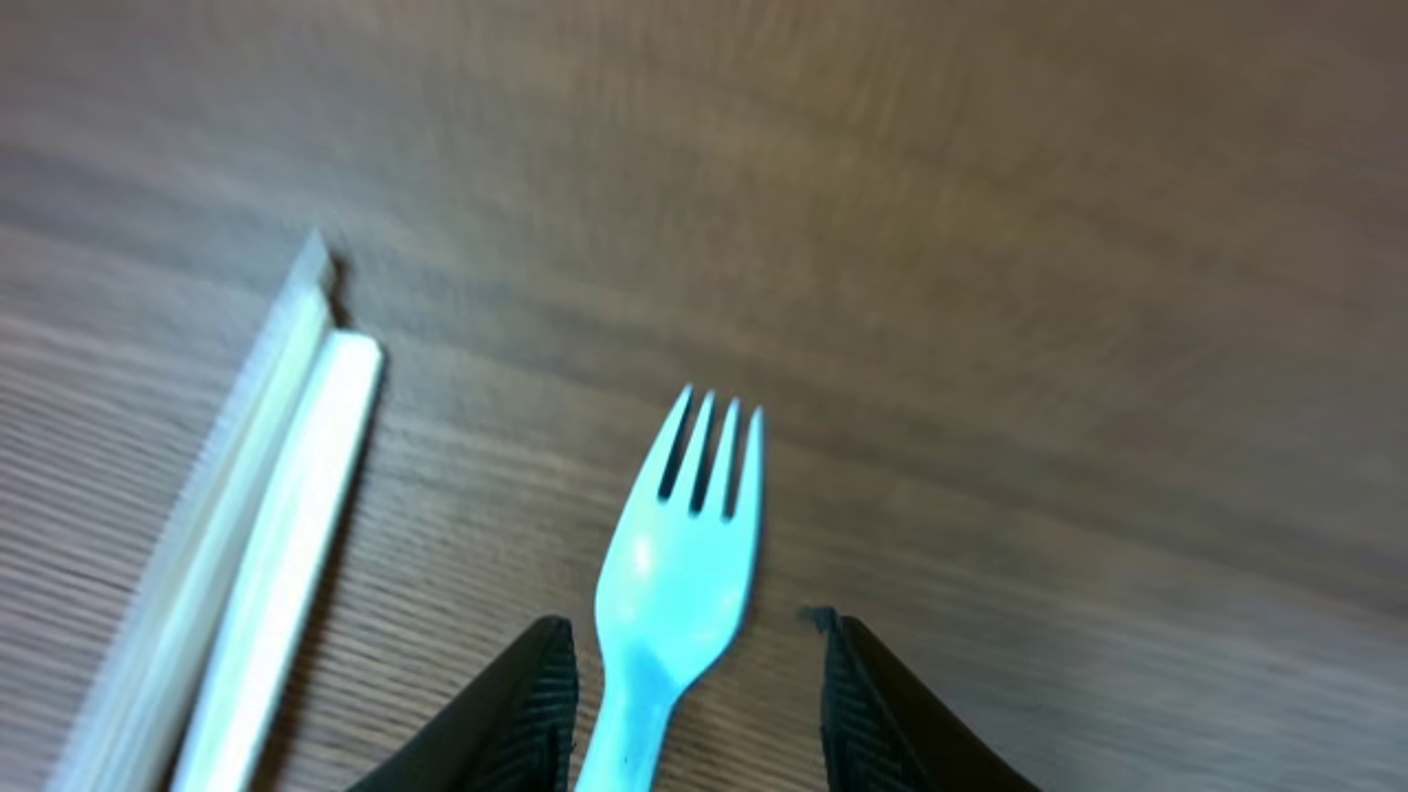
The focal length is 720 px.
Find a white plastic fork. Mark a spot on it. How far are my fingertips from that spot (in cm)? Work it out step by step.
Where the fingertips would meet: pixel (697, 650), depth ~ 9.5 cm
White plastic fork: pixel (676, 570), depth ~ 13.4 cm
Forward = object depth - fingertip depth = 13.4 - 9.5 = 3.9 cm
Right of the fingertips ~ -0.4 cm
Down from the fingertips ~ -0.1 cm
Total distance = sqrt(forward**2 + right**2 + down**2) = sqrt(3.9**2 + (-0.4)**2 + (-0.1)**2) = 3.9 cm
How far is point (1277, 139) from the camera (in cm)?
17.4
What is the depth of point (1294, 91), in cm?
17.7
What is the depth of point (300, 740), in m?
0.122
